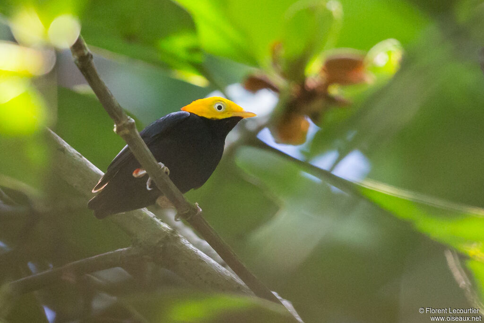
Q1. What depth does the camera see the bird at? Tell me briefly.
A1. Maybe 28.5 cm.

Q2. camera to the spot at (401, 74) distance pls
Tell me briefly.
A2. Around 30.6 cm.

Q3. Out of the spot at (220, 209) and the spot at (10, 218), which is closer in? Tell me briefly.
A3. Pretty sure it's the spot at (10, 218).

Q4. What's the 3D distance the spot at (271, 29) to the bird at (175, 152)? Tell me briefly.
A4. Best guess: 7.2 cm.

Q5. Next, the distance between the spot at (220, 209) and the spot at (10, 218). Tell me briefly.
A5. 9.5 cm or so.

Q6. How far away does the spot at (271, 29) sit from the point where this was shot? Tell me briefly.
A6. Approximately 28.3 cm.

